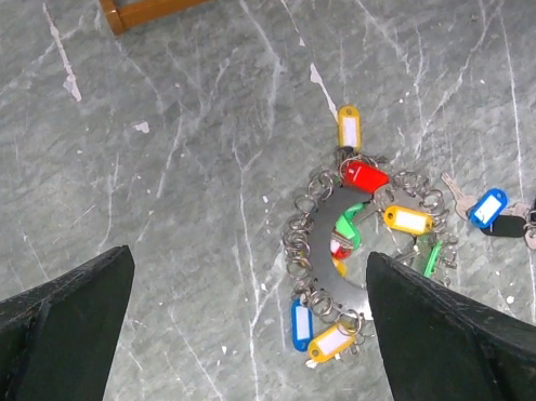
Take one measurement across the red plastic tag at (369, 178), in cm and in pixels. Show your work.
True span ≈ 4.1 cm
Opposite edges: (346, 171), (386, 184)
Apparent span = √((386 − 346)² + (184 − 171)²) = 42 px
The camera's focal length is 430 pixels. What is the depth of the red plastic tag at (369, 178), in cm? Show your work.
Distance = focal length × true span ÷ apparent span = 430 × 4.1 ÷ 42 = 42.0 cm
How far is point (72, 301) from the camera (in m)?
0.111
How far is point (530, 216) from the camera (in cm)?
42.7
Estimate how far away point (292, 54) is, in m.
0.427
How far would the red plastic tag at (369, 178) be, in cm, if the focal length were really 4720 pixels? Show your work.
Distance = focal length × true span ÷ apparent span = 4720 × 4.1 ÷ 42 = 460.8 cm
